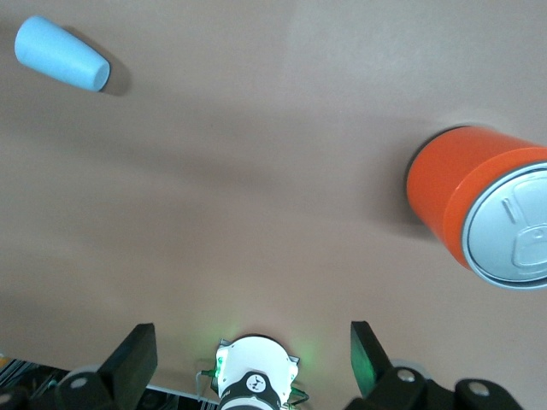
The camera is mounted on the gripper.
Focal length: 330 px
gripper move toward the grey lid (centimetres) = right: 28.1 / up: 0.0 / forward: 21.9
